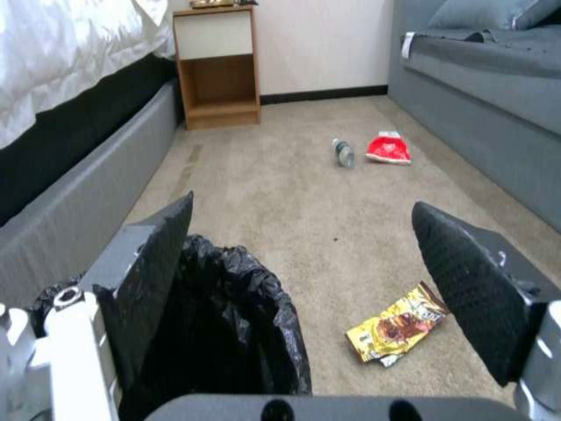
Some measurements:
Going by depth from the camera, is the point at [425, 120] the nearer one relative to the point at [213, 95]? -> Yes
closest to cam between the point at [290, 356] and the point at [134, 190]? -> The point at [290, 356]
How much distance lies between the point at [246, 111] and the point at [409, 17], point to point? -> About 98 cm
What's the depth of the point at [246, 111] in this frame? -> About 154 cm
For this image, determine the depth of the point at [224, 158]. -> About 124 cm
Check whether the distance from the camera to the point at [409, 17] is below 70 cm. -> No
